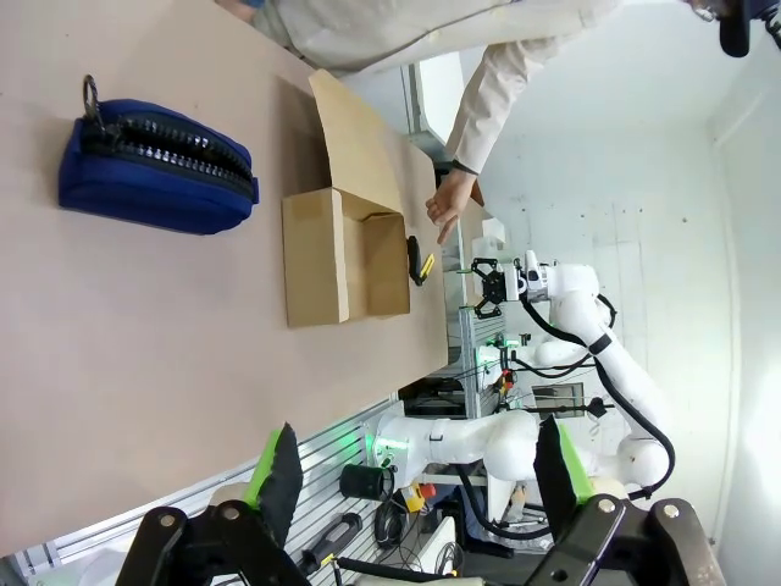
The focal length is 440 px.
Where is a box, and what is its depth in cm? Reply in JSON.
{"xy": [339, 271], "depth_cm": 57.4}
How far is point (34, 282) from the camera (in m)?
0.282
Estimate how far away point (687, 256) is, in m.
2.907
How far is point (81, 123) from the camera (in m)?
0.278
